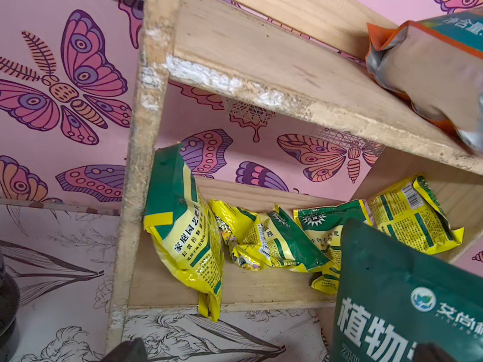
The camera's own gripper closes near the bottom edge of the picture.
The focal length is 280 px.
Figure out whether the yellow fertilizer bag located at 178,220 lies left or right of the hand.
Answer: left
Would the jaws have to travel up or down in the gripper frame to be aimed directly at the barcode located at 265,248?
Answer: down
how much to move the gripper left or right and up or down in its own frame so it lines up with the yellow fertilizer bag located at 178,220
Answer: left by 77 mm, then down by 25 mm
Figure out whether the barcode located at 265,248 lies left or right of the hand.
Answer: left
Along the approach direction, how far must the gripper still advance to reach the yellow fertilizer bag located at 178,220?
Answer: 125 mm
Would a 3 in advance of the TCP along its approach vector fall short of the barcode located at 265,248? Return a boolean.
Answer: true
